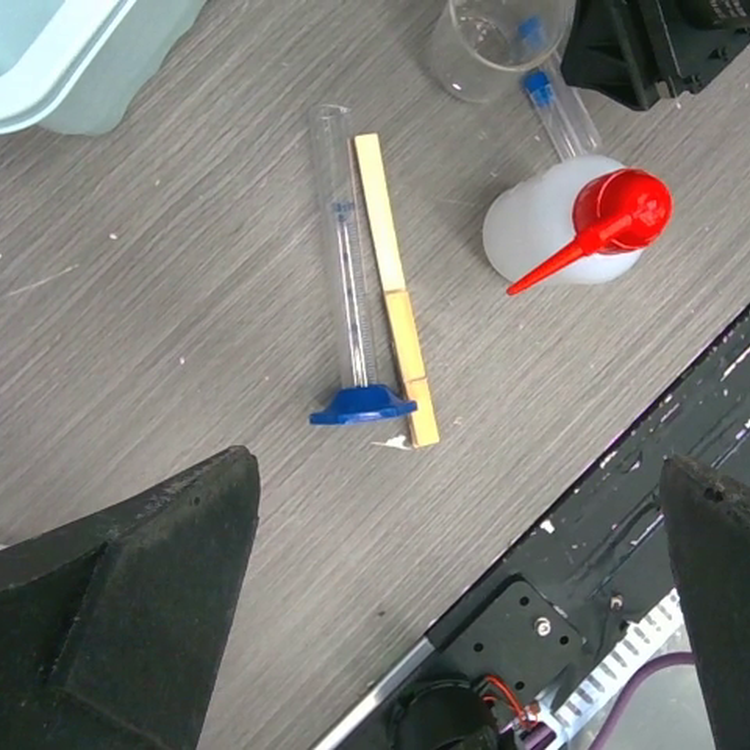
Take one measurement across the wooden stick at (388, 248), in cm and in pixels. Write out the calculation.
Real size: about 17.3 cm
Edges: (366, 135), (426, 443)
Size in pixels = sqrt((426 - 366)^2 + (443 - 135)^2) = 314 px
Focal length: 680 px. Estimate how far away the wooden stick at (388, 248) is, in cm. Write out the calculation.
Distance = focal length * real size / size in pixels = 680 * 17.3 / 314 = 37.5 cm
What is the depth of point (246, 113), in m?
0.359
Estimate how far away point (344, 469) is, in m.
0.395
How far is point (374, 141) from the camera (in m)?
0.368
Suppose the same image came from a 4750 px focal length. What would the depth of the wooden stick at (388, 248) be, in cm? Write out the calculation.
Distance = focal length * real size / size in pixels = 4750 * 17.3 / 314 = 261.7 cm
